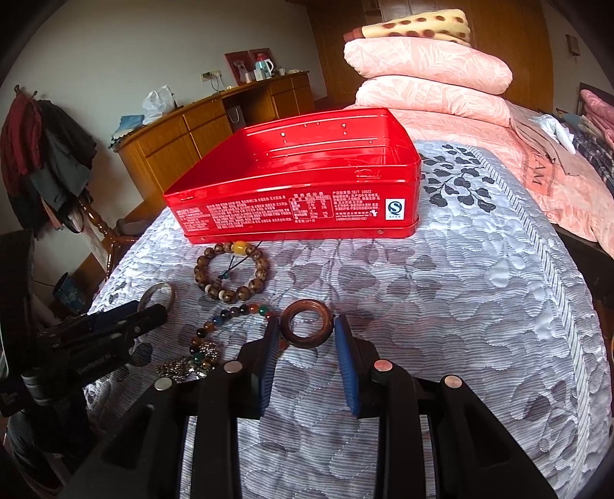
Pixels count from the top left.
Camera distance of pixel 114,203? (in cm) Say it as you would aloud.
=> One hundred thirty-three centimetres.
Quick one: how much further out is pixel 241,251 than pixel 281,198? (in cm) Say it as you would aloud.
=> Three centimetres.
What distance is pixel 489,212 from the camera at? (in cm) Say it as you would aloud.
=> Nineteen centimetres.
What is the distance between the camera and pixel 409,243? (in cm) Say it as you would aloud.
=> Eighteen centimetres.
Seen from the camera, which is farther off, pixel 257,294 or pixel 206,79?
=> Pixel 206,79.
How far is pixel 206,79 located from pixel 241,251? (in cm) Say it as you would aloud.
=> Two hundred forty-one centimetres.
